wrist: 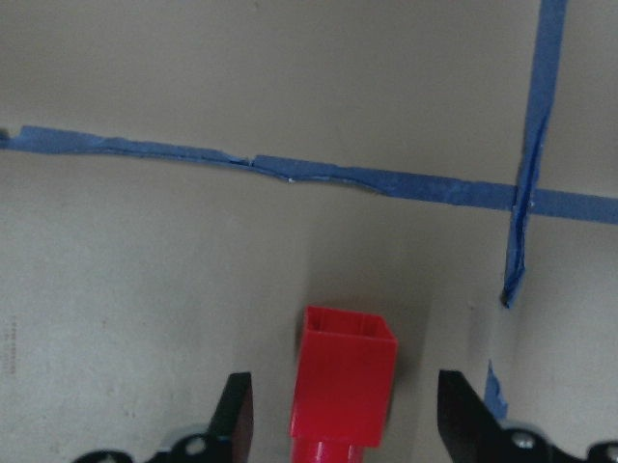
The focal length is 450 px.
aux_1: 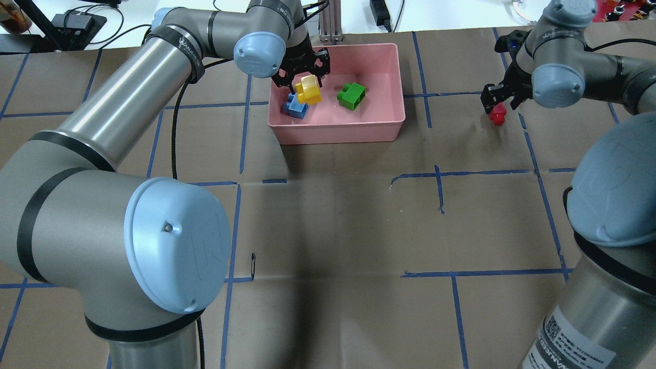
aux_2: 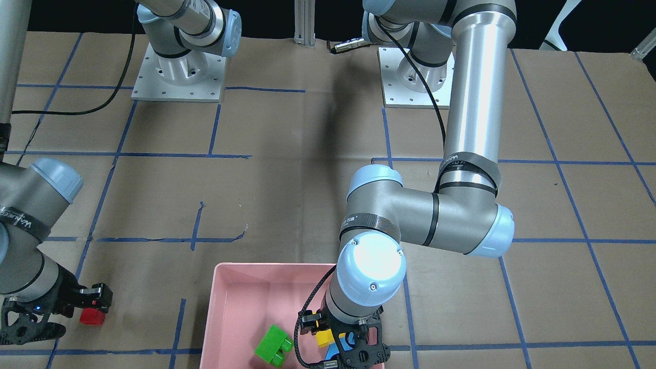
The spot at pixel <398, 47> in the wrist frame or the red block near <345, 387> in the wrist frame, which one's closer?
The red block near <345, 387> in the wrist frame is nearer the lens.
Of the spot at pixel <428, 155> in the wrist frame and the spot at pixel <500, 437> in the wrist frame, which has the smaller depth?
The spot at pixel <500, 437> in the wrist frame.
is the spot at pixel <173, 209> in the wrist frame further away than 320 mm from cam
No.
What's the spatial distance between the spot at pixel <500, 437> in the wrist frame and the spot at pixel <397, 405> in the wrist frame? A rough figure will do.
Approximately 74 mm.
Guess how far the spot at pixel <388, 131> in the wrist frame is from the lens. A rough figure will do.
The spot at pixel <388, 131> in the wrist frame sits about 172 mm away.
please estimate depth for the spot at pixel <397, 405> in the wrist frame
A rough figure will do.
Around 181 mm.
